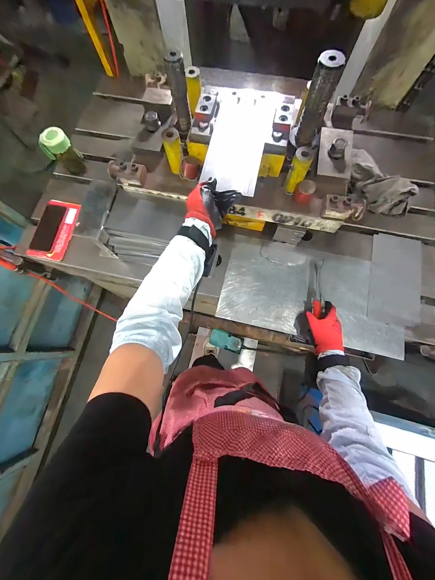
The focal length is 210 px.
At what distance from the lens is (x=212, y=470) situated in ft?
0.64

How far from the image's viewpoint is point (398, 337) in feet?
1.87

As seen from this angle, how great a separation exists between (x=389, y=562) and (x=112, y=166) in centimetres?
75.3

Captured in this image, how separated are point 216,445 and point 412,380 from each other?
170.0 cm

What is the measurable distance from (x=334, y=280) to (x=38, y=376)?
162.1 cm

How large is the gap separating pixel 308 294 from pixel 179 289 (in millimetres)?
410

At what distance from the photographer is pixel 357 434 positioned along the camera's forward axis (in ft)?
1.15

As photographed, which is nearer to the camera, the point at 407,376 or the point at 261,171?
the point at 261,171

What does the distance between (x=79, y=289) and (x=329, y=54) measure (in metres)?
1.60

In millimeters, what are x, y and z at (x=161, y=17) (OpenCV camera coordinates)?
(-182, -879, 692)

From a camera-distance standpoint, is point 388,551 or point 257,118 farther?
point 257,118

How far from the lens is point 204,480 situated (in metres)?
0.19

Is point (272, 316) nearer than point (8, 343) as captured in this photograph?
Yes

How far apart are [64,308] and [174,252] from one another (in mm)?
1308

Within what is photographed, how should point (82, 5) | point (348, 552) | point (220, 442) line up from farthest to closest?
point (82, 5) > point (220, 442) > point (348, 552)

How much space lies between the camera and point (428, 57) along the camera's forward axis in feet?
2.10

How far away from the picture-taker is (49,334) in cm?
127.5

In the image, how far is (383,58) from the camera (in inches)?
26.00

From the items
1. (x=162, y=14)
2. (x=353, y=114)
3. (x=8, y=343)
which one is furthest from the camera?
(x=8, y=343)

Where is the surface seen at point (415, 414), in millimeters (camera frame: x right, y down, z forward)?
(1343, 844, 1456)

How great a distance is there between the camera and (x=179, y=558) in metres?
0.14

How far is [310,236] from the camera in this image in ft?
2.16

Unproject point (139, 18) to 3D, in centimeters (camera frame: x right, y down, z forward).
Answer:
(-26.0, -89.9, 71.0)
